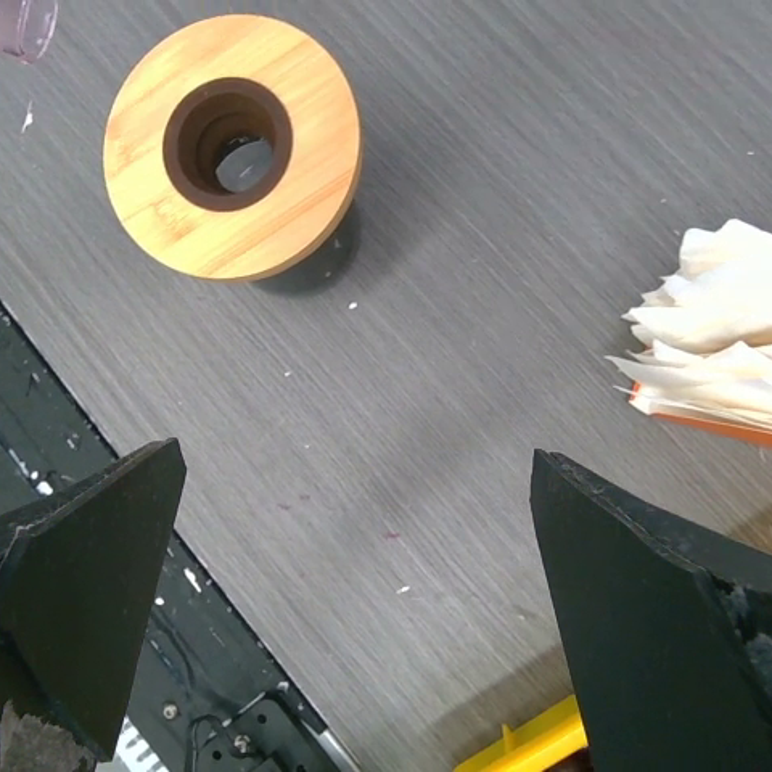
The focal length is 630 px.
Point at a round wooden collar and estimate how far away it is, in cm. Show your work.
Pixel: (230, 79)
Endpoints: (105, 147), (361, 147)
Size in the image = 361 - 105 = 256 px
Real size ≈ 11.9 cm
Distance = focal length · real size / size in the image = 630 · 11.9 / 256 = 29.3 cm
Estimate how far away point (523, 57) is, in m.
0.403
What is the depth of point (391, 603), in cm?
40.4
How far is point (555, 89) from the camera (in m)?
0.399
